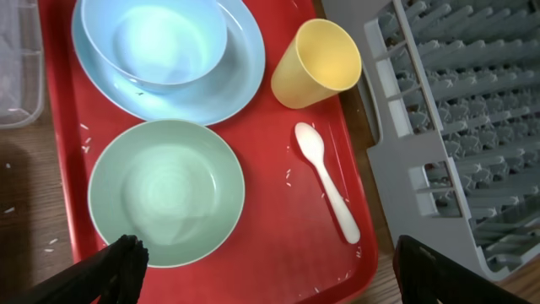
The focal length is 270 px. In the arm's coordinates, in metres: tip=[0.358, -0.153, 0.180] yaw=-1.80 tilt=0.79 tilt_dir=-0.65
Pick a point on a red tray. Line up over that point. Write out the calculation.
Red tray: at (285, 261)
Spot straight below the gripper: (196, 231)
Gap right in the image: about 0.098 m
Gap up in the image: about -0.031 m
Image right, in the arm's axes = (cos(yaw), sin(yaw)) = (cos(-1.80), sin(-1.80)) = (-0.227, -0.974)
Image up, in the arm's axes = (-sin(yaw), cos(yaw)) = (0.974, -0.227)
Move = gap right * image right + gap up * image up = 0.098 * (-0.227, -0.974) + (-0.031) * (0.974, -0.227) = (-0.052, -0.088) m
New position = tip + move = (0.358, -0.153) + (-0.052, -0.088) = (0.306, -0.241) m
Length of the move = sqrt((-0.052)^2 + (-0.088)^2) = 0.102 m
Lined up already (within 0.02 m)? 0.102 >= 0.02, so no
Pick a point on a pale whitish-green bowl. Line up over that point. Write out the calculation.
Pale whitish-green bowl: at (167, 191)
Spot straight below the gripper: (196, 231)
Gap right in the image: about -0.029 m
Gap up in the image: about 0.036 m
Image right, in the arm's axes = (cos(yaw), sin(yaw)) = (cos(-1.80), sin(-1.80)) = (-0.227, -0.974)
Image up, in the arm's axes = (-sin(yaw), cos(yaw)) = (0.974, -0.227)
Move = gap right * image right + gap up * image up = -0.029 * (-0.227, -0.974) + 0.036 * (0.974, -0.227) = (0.042, 0.020) m
New position = tip + move = (0.358, -0.153) + (0.042, 0.020) = (0.400, -0.133) m
Length of the move = sqrt(0.042^2 + 0.020^2) = 0.047 m
Lined up already (within 0.02 m)? 0.047 >= 0.02, so no
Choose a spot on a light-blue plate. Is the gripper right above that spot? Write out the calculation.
Light-blue plate: at (211, 100)
Spot straight below the gripper: (196, 231)
Gap right in the image: about 0.006 m
Gap up in the image: about 0.136 m
Image right, in the arm's axes = (cos(yaw), sin(yaw)) = (cos(-1.80), sin(-1.80)) = (-0.227, -0.974)
Image up, in the arm's axes = (-sin(yaw), cos(yaw)) = (0.974, -0.227)
Move = gap right * image right + gap up * image up = 0.006 * (-0.227, -0.974) + 0.136 * (0.974, -0.227) = (0.131, -0.037) m
New position = tip + move = (0.358, -0.153) + (0.131, -0.037) = (0.489, -0.190) m
Length of the move = sqrt(0.131^2 + (-0.037)^2) = 0.136 m
Lined up (within 0.02 m)? 0.136 >= 0.02, so no
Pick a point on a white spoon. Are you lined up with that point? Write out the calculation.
White spoon: at (310, 139)
Spot straight below the gripper: (196, 231)
Gap right in the image: about 0.125 m
Gap up in the image: about 0.106 m
Image right, in the arm's axes = (cos(yaw), sin(yaw)) = (cos(-1.80), sin(-1.80)) = (-0.227, -0.974)
Image up, in the arm's axes = (-sin(yaw), cos(yaw)) = (0.974, -0.227)
Move = gap right * image right + gap up * image up = 0.125 * (-0.227, -0.974) + 0.106 * (0.974, -0.227) = (0.075, -0.146) m
New position = tip + move = (0.358, -0.153) + (0.075, -0.146) = (0.433, -0.299) m
Length of the move = sqrt(0.075^2 + (-0.146)^2) = 0.164 m
Lined up (within 0.02 m)? 0.164 >= 0.02, so no
